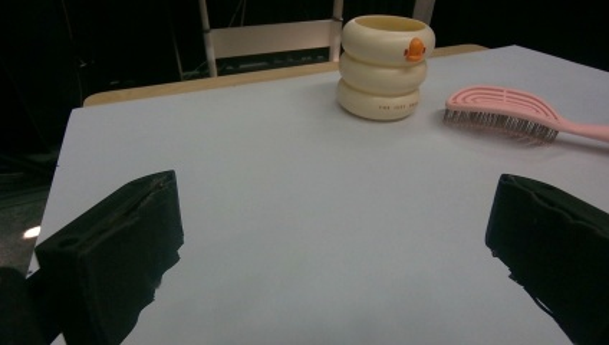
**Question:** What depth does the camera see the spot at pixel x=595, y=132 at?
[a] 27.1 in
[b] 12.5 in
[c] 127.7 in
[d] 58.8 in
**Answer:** [b]

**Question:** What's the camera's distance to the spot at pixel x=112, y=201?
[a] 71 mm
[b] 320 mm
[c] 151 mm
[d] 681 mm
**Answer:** [a]

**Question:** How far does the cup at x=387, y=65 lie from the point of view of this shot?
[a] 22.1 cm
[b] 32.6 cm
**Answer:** [b]

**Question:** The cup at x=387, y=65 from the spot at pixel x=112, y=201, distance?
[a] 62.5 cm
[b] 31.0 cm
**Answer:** [b]

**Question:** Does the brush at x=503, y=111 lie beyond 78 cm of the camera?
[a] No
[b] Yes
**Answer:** [a]

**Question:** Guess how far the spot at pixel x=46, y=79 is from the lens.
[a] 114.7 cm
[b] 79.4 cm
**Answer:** [a]

